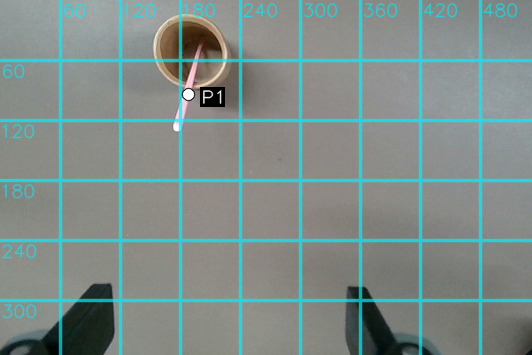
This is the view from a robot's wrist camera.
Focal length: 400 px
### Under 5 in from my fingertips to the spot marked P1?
no

